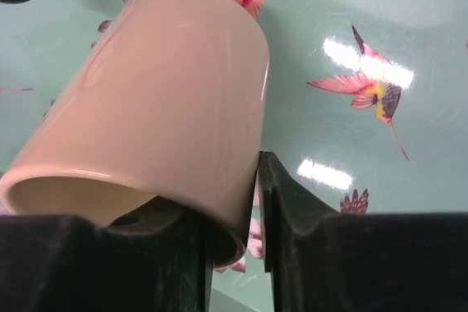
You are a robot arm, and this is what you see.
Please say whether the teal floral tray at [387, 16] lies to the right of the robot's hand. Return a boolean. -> true
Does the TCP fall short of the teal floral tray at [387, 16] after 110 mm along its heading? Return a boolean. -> false
